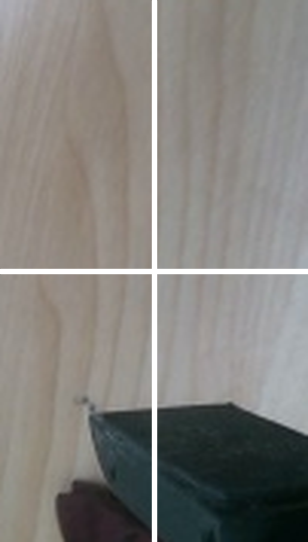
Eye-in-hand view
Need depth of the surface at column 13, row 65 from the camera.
0.217m.

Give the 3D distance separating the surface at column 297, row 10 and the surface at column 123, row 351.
0.111m.

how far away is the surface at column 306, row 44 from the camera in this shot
0.165m.

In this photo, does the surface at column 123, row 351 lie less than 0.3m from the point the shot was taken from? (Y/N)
Y.

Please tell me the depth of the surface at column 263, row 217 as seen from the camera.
0.178m.

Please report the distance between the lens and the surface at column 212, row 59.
0.179m.

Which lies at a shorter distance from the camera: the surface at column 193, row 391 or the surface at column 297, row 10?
The surface at column 297, row 10.

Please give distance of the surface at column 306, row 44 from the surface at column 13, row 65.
0.101m.

